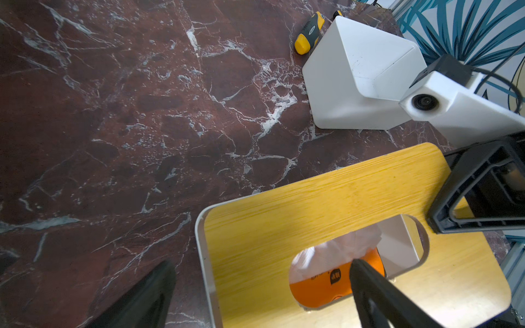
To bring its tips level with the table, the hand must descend 13.4 cm.
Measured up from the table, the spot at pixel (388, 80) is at 3.3 cm.
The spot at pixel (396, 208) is 13.5 cm above the table.
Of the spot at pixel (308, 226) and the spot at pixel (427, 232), the spot at pixel (308, 226) is lower.
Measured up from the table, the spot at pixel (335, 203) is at 12.1 cm.
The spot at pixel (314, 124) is 0.0 cm above the table.
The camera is 23.3 cm above the table.
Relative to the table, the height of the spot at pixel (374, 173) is 13.2 cm.
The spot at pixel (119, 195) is 0.0 cm above the table.
